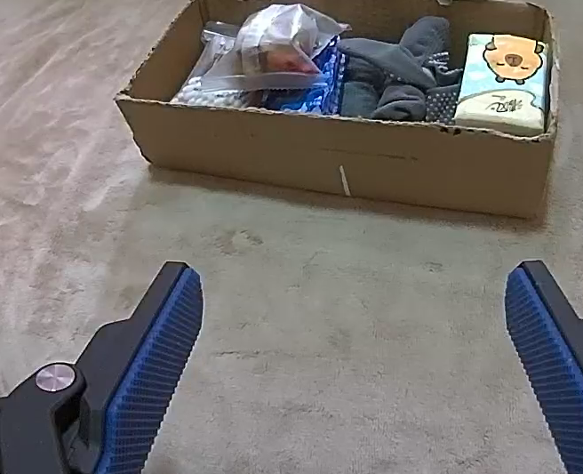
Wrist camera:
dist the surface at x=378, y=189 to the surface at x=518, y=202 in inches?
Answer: 3.1 in
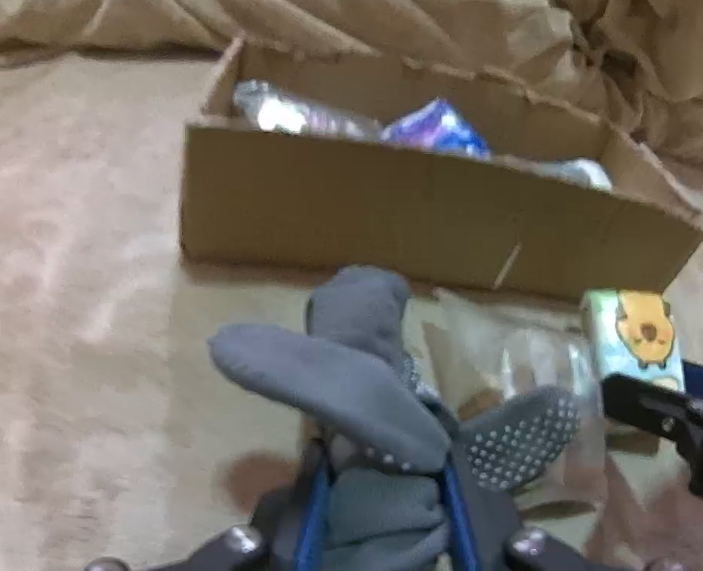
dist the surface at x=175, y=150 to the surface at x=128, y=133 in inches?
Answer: 1.9 in
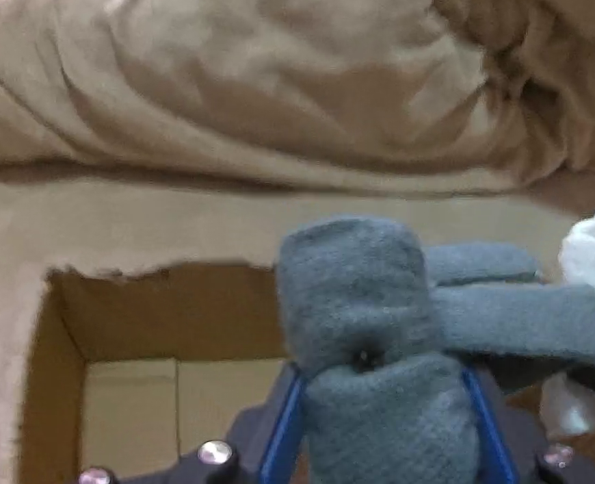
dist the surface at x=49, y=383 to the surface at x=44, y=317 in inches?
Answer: 1.1 in
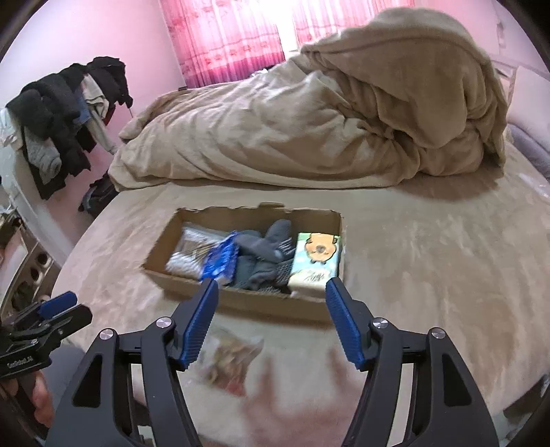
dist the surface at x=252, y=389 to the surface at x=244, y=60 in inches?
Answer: 112.4 in
